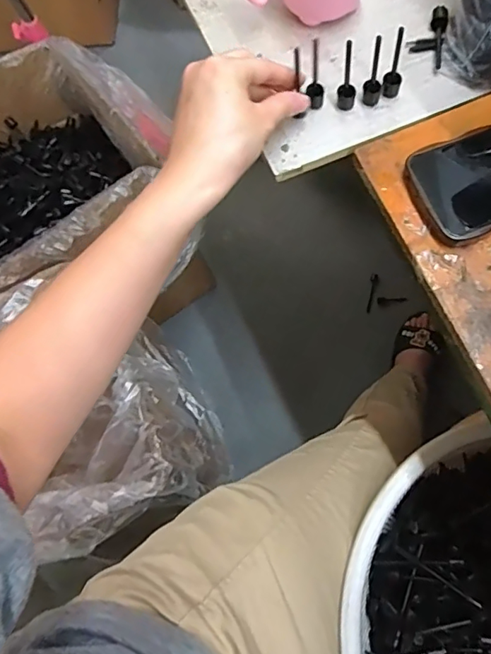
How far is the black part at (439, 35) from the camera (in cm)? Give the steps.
Opposite edges: (445, 6), (435, 69)
Real span ≈ 5.5 cm
Span in the image = √((445 - 435)² + (69 - 6)²) = 64 px
Focal length ≈ 500 px
Depth = focal length · real span / span in the image = 500 · 5.5 / 64 = 43.0 cm
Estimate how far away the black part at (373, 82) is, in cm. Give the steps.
Opposite edges: (378, 35), (372, 107)
Real span ≈ 5.6 cm
Span in the image = √((378 - 372)² + (107 - 35)²) = 72 px
Depth = focal length · real span / span in the image = 500 · 5.6 / 72 = 38.9 cm
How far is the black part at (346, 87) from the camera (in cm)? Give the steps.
Opposite edges: (349, 39), (345, 111)
Real span ≈ 5.5 cm
Span in the image = √((349 - 345)² + (111 - 39)²) = 72 px
Depth = focal length · real span / span in the image = 500 · 5.5 / 72 = 38.2 cm
